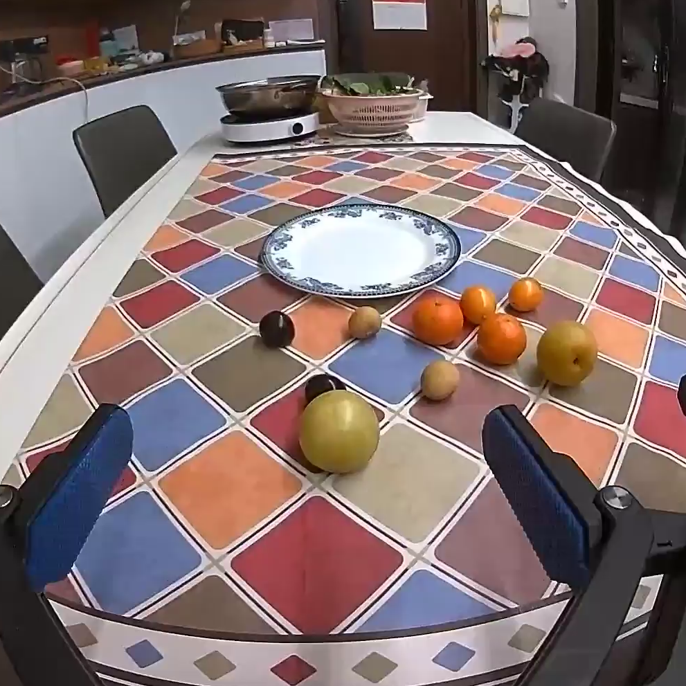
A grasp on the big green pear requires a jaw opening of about forty-six millimetres.
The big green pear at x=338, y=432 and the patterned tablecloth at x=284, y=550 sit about seventy-four millimetres from each other.
